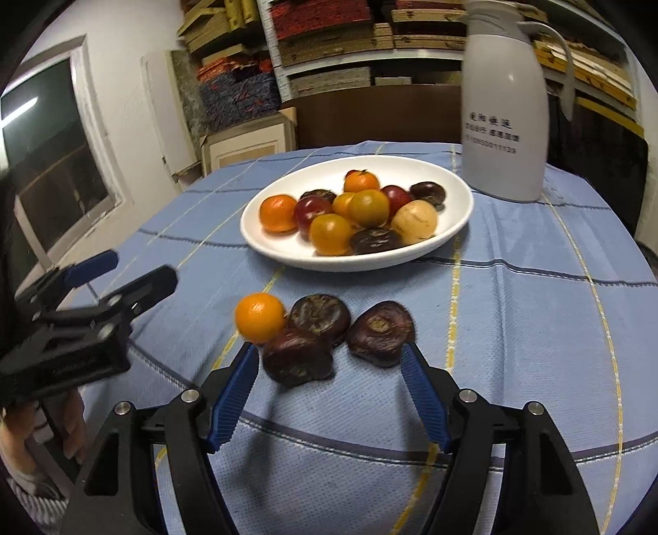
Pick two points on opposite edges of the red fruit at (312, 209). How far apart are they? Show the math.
Real size ≈ 3.6 cm
Edges: (297, 226), (323, 198)
Size in the image = sqrt((323 - 297)^2 + (226 - 198)^2) = 38 px
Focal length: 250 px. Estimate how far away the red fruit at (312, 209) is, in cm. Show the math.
Distance from the camera = focal length * real size / size in the image = 250 * 3.6 / 38 = 23.7 cm
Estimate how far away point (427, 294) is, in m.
0.189
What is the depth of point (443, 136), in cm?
88.5
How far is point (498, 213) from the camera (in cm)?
25.3
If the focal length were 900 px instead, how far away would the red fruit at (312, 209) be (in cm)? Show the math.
Distance from the camera = focal length * real size / size in the image = 900 * 3.6 / 38 = 85.3 cm
